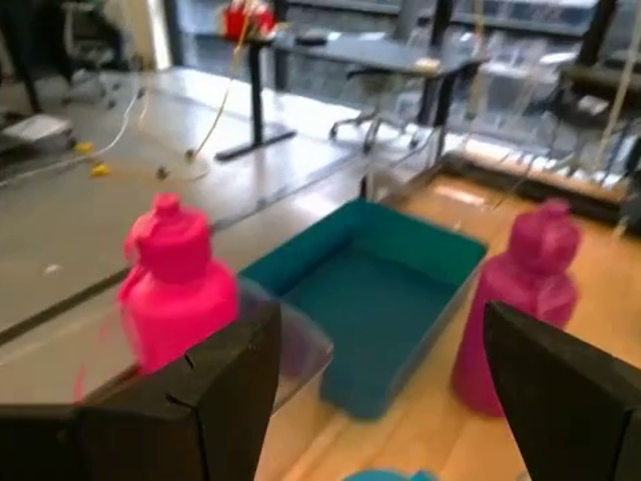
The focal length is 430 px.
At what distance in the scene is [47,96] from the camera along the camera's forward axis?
3.529 meters

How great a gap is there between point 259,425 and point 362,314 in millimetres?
371

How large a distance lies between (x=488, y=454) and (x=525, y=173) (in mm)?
557

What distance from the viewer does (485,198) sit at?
0.673 m

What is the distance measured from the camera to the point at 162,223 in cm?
26.7

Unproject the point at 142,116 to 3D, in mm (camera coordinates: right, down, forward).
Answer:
(-1374, -955, 3398)

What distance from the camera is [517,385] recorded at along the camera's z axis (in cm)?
8.6

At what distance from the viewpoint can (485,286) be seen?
0.320 meters

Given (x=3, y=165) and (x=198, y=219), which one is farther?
(x=3, y=165)

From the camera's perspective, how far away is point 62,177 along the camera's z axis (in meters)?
2.571

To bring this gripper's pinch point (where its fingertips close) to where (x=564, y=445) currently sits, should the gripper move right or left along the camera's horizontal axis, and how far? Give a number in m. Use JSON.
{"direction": "right", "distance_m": 0.027}

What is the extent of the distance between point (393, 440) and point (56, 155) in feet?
10.137

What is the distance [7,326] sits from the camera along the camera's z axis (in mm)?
1599

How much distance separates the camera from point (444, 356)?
0.409 metres

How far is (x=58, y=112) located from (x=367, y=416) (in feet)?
12.448

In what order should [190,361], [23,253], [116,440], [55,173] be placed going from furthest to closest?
[55,173] > [23,253] > [190,361] > [116,440]

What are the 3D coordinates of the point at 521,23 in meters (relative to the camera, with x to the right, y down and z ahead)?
(1.346, -1.452, 2.832)

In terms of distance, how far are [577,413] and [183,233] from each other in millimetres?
235

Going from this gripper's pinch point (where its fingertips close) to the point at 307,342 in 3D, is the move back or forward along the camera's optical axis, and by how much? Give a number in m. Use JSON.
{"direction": "forward", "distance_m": 0.198}

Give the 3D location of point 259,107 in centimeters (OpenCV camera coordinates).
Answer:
(-43.8, -96.6, 317.5)

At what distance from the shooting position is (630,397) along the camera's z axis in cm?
5.9

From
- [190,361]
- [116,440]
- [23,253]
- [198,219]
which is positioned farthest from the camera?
[23,253]

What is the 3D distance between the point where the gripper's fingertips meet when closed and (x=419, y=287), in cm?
39.6

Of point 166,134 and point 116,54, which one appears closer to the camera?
point 166,134

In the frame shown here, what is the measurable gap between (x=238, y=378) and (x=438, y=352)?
373 millimetres

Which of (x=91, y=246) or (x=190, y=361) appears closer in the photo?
(x=190, y=361)

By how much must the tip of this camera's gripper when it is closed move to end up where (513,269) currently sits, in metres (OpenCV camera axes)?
(0.124, 0.000, 0.196)
